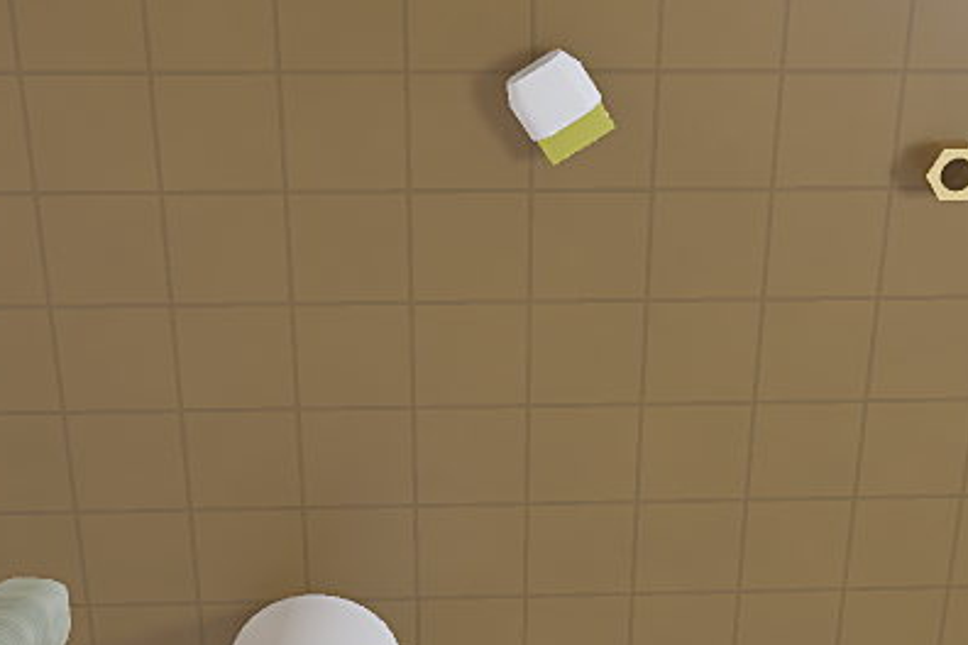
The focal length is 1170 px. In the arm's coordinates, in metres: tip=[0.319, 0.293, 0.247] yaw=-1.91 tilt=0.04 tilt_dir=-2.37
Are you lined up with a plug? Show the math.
Plug: at (558, 106)
Where the gripper would land: (505, 40)
Gap right in the image ≈ 0.015 m
Gap up in the image ≈ -0.016 m
Image right, in the arm's axes = (cos(yaw), sin(yaw)) = (cos(-1.91), sin(-1.91)) = (-0.333, -0.943)
Image up, in the arm's axes = (-sin(yaw), cos(yaw)) = (0.943, -0.333)
Move = gap right · image right + gap up · image up = 0.015 · (-0.333, -0.943) + (-0.016) · (0.943, -0.333) = (-0.020, -0.009) m
Goal = tip + move = (0.319, 0.293) + (-0.020, -0.009) = (0.299, 0.284) m
Length of the move = √((-0.020)² + (-0.009)²) = 0.022 m
Lined up (within 0.02 m)? 0.022 ≥ 0.02, so no
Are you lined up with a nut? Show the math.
Nut: at (964, 179)
Where the gripper would land: (505, 40)
Gap right in the image ≈ 0.138 m
Gap up in the image ≈ -0.038 m
Image right, in the arm's axes = (cos(yaw), sin(yaw)) = (cos(-1.91), sin(-1.91)) = (-0.333, -0.943)
Image up, in the arm's axes = (-sin(yaw), cos(yaw)) = (0.943, -0.333)
Move = gap right · image right + gap up · image up = 0.138 · (-0.333, -0.943) + (-0.038) · (0.943, -0.333) = (-0.082, -0.117) m
Goal = tip + move = (0.319, 0.293) + (-0.082, -0.117) = (0.237, 0.176) m
Length of the move = √((-0.082)² + (-0.117)²) = 0.143 m
Lined up (within 0.02 m)? 0.143 ≥ 0.02, so no
